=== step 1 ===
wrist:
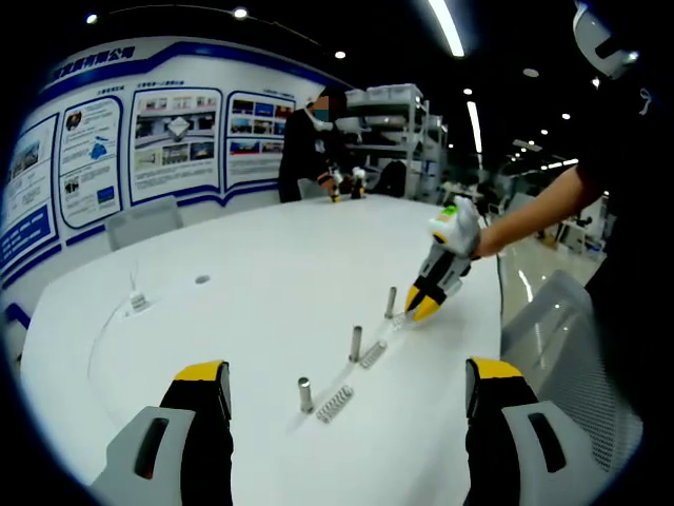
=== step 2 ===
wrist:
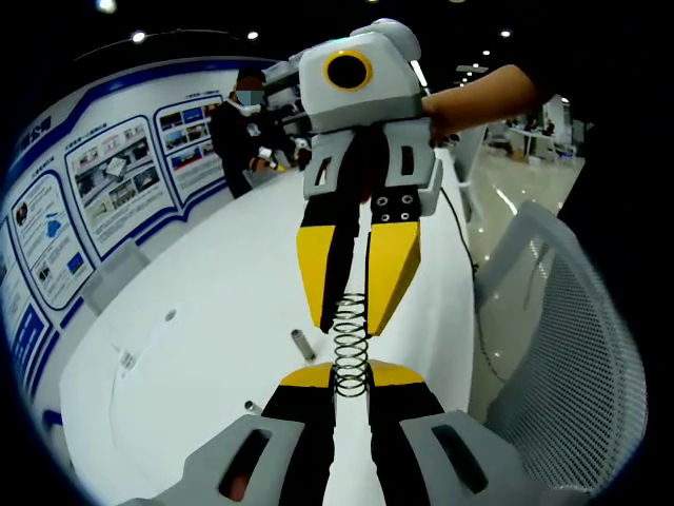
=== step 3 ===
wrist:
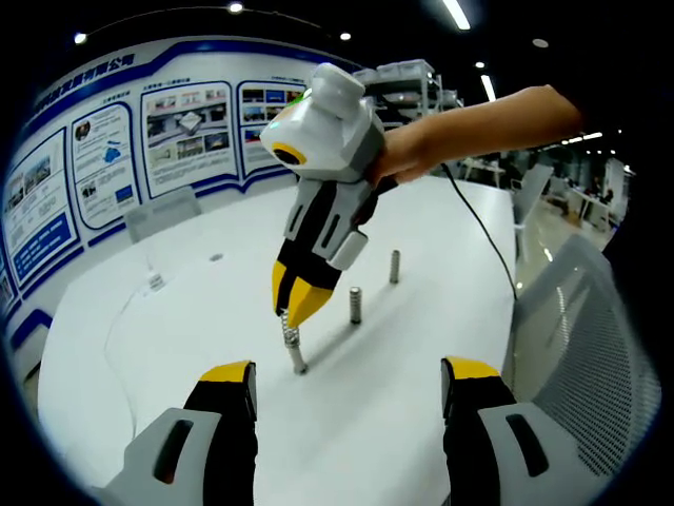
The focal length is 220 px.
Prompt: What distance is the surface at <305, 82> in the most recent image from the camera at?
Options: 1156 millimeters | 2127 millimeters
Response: 2127 millimeters

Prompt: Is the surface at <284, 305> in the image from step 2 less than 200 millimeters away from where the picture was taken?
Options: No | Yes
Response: No

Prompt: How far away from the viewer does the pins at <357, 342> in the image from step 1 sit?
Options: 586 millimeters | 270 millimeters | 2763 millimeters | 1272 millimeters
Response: 270 millimeters

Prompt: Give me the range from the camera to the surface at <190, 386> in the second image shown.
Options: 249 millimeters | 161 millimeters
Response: 249 millimeters

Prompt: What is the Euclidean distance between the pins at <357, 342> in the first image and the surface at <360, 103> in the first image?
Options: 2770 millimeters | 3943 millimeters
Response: 2770 millimeters

